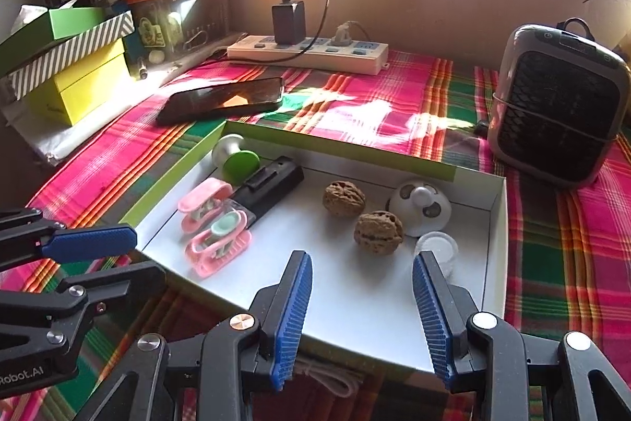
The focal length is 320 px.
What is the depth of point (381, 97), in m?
0.369
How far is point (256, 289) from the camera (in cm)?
18.4
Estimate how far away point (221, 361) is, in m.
0.061
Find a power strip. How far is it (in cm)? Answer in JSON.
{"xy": [362, 56], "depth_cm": 41.6}
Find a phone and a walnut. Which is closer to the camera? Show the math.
Phone: pixel (244, 98), depth ≈ 35.0 cm
Walnut: pixel (377, 233), depth ≈ 19.3 cm
Comparison: 19.3 < 35.0
Closer: walnut
